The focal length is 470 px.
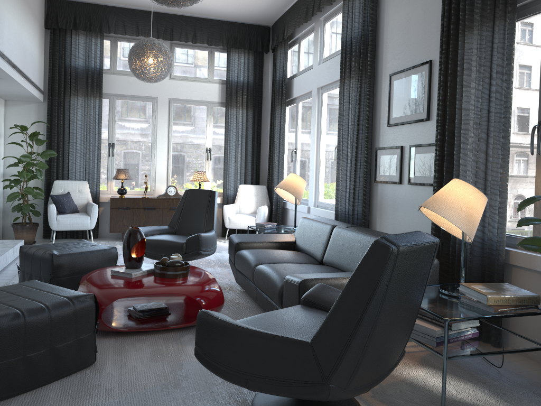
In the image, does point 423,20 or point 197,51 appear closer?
point 423,20

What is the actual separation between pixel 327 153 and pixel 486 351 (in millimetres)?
3636

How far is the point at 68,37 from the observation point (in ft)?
21.2

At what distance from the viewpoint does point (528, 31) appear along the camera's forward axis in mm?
2829

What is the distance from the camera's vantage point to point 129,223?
253 inches

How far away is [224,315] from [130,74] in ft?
18.5

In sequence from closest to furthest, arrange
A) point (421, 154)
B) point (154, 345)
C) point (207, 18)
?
point (154, 345), point (421, 154), point (207, 18)

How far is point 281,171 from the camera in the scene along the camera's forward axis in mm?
6660

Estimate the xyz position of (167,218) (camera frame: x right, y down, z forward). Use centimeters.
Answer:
(-145, 48, 658)

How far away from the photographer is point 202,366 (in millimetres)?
2411

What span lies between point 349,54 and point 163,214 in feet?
11.2

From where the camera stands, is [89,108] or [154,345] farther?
[89,108]

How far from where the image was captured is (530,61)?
111 inches

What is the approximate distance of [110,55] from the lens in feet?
22.1

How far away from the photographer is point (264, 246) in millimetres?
4182

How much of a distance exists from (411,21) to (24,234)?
5137 mm

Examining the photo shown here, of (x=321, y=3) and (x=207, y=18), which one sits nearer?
(x=321, y=3)

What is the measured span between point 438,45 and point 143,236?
8.48 ft

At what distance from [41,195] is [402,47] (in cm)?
466

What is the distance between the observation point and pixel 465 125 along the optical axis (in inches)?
123

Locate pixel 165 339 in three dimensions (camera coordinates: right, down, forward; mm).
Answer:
(-627, 925, 2797)

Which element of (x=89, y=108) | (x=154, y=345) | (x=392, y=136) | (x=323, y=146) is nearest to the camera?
(x=154, y=345)

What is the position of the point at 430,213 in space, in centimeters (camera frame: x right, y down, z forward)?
(90, 16, 265)
